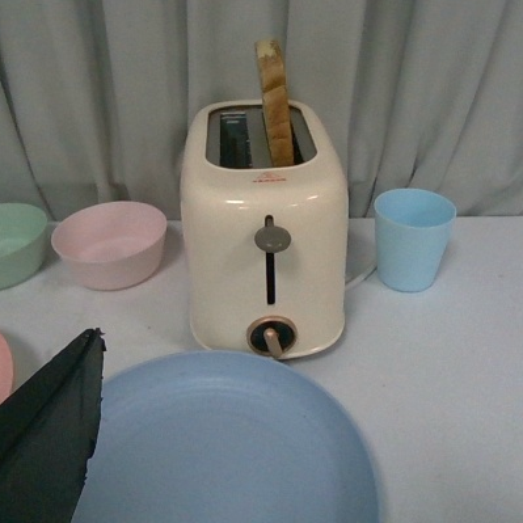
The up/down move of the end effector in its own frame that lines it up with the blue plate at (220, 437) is 25 centimetres down.
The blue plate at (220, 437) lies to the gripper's left.
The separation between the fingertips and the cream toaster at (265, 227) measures 26 centimetres.
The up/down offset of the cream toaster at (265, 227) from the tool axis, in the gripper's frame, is 12 centimetres down.
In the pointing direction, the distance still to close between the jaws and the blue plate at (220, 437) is 17 centimetres.
